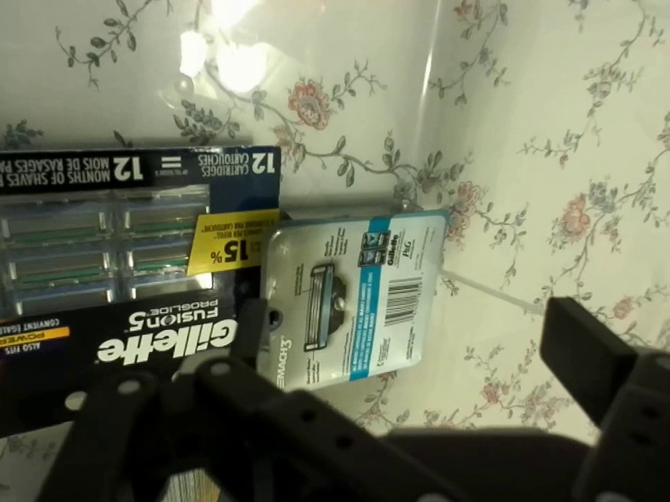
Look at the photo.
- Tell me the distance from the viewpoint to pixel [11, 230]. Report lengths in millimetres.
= 193
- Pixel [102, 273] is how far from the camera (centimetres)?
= 21.6
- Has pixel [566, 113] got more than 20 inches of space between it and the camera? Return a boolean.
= false
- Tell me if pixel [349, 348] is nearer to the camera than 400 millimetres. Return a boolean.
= true
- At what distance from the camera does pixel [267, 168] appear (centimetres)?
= 23.7
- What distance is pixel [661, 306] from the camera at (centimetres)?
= 47.2
